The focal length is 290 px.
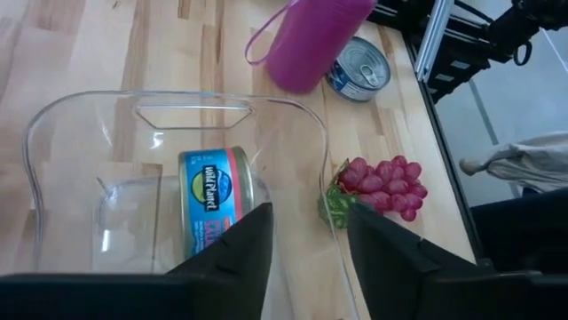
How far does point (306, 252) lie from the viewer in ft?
0.903

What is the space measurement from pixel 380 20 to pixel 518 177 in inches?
39.72

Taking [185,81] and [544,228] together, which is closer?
[185,81]

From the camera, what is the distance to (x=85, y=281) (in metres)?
0.035

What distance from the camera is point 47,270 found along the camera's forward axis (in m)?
0.199

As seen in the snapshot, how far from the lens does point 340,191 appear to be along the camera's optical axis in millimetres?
263

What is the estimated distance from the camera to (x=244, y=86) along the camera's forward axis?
1.074 feet

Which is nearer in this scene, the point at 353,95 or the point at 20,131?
the point at 20,131

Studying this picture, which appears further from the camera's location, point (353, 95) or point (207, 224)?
point (353, 95)

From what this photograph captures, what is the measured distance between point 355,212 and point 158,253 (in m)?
0.189

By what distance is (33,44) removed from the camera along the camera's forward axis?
0.848ft

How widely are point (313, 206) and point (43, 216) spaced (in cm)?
22.6

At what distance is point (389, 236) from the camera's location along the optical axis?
76 mm

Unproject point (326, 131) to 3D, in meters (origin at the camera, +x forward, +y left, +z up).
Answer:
(0.345, -0.048, 0.038)

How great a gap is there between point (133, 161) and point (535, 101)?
3.081 m

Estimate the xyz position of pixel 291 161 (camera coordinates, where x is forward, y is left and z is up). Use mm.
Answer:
(311, -6, 2)

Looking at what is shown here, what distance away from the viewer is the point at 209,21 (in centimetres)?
34.7

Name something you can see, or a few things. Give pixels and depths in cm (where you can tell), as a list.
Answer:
- clear plastic container [177,96]
- tuna can [216,200]: 17.7 cm
